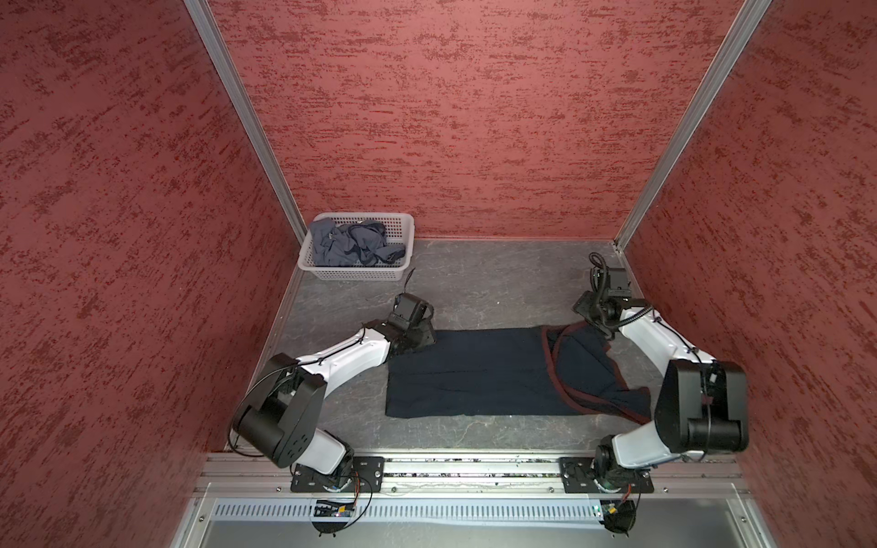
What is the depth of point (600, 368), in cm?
90.6
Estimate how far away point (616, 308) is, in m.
0.665
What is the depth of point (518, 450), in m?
0.800
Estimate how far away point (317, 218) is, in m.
1.161
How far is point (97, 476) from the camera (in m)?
0.526
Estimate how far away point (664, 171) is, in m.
1.027
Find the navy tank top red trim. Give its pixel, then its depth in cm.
(537, 371), 89.2 cm
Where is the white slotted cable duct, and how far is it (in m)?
(371, 512), 0.713 m
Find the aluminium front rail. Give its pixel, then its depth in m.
(454, 479), 0.760 m
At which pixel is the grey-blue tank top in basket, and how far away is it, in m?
(333, 243), 1.112 m
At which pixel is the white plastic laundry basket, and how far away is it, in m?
(335, 246), 1.101 m
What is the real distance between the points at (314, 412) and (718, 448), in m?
0.556
